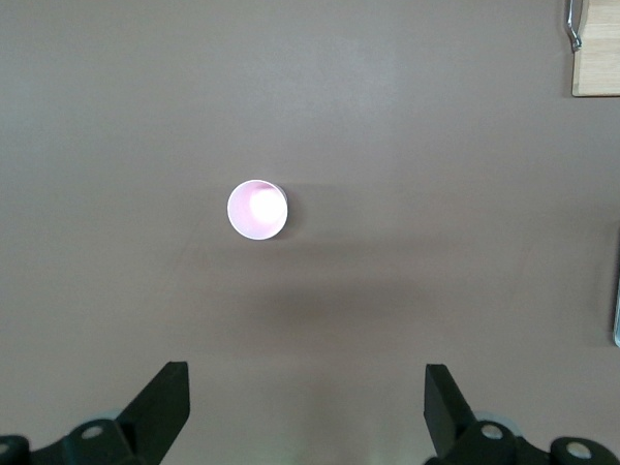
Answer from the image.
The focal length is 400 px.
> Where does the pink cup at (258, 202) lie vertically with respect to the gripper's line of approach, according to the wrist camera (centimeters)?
up by 5.4
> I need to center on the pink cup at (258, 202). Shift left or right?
left
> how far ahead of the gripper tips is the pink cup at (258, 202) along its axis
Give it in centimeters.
41.7
